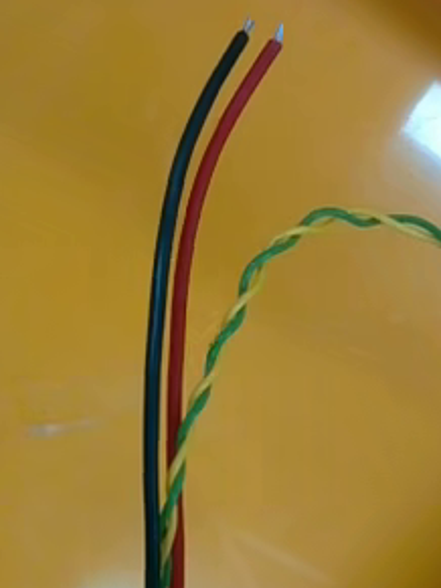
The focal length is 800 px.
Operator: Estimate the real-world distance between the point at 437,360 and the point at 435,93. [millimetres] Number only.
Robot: 67
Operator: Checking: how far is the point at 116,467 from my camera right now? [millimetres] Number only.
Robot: 209
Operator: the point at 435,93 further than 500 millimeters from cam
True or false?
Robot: false
